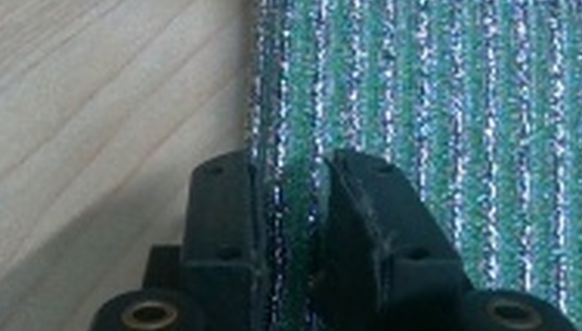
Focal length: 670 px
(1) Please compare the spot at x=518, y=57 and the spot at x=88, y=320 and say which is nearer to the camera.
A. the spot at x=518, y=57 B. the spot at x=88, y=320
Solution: B
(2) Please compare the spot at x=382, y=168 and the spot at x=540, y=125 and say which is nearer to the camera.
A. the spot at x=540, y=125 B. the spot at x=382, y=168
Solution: B
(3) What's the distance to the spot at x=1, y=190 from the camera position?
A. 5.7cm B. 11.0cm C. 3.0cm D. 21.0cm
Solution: B
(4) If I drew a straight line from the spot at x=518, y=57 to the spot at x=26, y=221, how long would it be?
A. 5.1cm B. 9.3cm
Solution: B
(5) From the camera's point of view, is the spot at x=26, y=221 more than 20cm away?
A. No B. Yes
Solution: A
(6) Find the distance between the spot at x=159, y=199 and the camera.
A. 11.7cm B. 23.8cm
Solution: A
